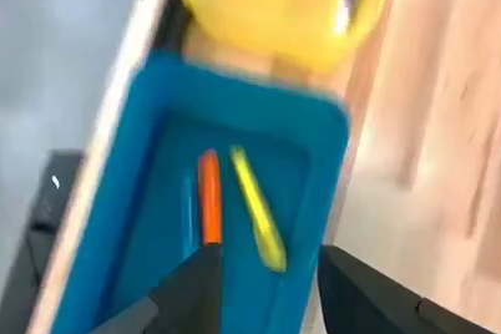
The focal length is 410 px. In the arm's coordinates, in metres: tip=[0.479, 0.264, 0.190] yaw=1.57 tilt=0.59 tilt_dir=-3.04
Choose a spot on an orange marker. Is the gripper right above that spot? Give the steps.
Orange marker: at (211, 197)
Where the gripper would land: (274, 284)
Gap right in the image ≈ -0.042 m
Gap up in the image ≈ 0.058 m
Image right, in the arm's axes = (cos(yaw), sin(yaw)) = (cos(1.57), sin(1.57)) = (0.001, 1.000)
Image up, in the arm's axes = (-sin(yaw), cos(yaw)) = (-1.000, 0.001)
Move = gap right * image right + gap up * image up = -0.042 * (0.001, 1.000) + 0.058 * (-1.000, 0.001) = (-0.058, -0.042) m
Goal = tip + move = (0.479, 0.264) + (-0.058, -0.042) = (0.421, 0.222) m
Distance to move = sqrt((-0.058)^2 + (-0.042)^2) = 0.072 m
Lined up (within 0.02 m)? 0.072 >= 0.02, so no
